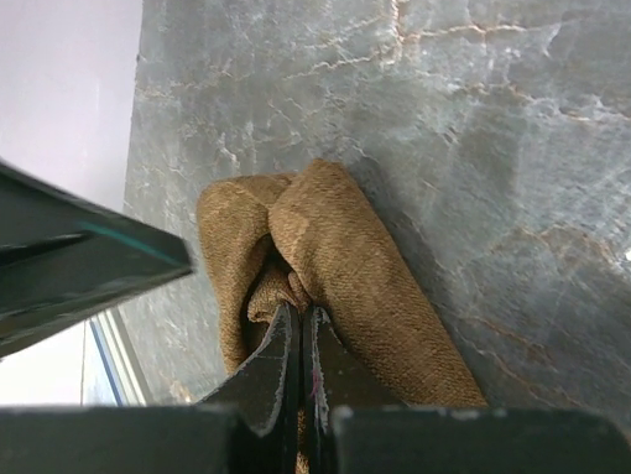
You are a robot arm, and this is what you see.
### Find the depth of point column 495, row 286.
4.5 inches

### Is it the case that point column 202, row 259 is closer to the camera than point column 269, row 92? (yes/no)
no

### Depth of point column 495, row 182 from the viewer?
4.4 inches

### Depth to point column 411, row 112, please.
5.1 inches

### Is point column 431, row 255 out past 2 inches from the camera? (yes/no)
yes

